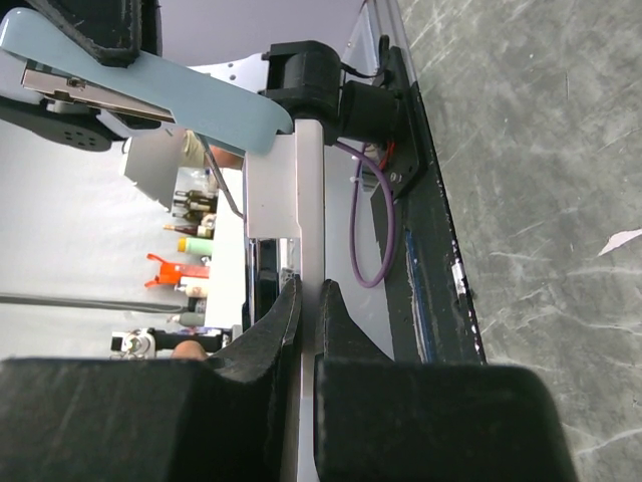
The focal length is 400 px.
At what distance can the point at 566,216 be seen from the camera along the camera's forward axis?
0.228m

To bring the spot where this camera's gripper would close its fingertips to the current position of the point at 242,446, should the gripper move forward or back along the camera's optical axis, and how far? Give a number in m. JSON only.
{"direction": "back", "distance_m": 0.101}

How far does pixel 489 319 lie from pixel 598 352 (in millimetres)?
81

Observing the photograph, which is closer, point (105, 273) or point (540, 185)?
point (540, 185)

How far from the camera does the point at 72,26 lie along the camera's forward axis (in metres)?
0.126

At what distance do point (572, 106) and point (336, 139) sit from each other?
234mm

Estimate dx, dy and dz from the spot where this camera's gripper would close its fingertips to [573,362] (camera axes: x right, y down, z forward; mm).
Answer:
(137, 48, 61)

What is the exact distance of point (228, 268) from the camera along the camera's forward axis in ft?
7.518

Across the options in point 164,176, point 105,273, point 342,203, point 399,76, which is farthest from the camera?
point 105,273

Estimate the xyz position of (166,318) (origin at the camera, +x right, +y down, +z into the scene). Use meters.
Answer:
(-1.012, 0.497, 2.453)

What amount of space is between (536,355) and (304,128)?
196mm

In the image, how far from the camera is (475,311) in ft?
0.951

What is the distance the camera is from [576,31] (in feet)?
0.782

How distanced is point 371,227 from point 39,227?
2.804 m

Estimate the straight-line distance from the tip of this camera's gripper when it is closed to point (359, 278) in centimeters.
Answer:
34.3

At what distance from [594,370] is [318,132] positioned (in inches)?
7.23

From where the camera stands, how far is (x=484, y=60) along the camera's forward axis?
322 millimetres

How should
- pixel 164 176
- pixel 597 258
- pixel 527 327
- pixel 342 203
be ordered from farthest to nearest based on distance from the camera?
pixel 164 176 → pixel 342 203 → pixel 527 327 → pixel 597 258

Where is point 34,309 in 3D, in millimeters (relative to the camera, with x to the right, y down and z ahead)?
(-1780, 428, 2366)

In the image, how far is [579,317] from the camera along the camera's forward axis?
0.691ft

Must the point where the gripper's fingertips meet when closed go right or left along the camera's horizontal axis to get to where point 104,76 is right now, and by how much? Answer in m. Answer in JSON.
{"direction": "left", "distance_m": 0.071}

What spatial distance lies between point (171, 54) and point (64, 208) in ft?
7.920

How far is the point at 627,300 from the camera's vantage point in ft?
0.618

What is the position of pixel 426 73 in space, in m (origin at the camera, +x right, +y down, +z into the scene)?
(0.103, -0.172, 0.410)

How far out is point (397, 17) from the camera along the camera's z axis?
1.649ft
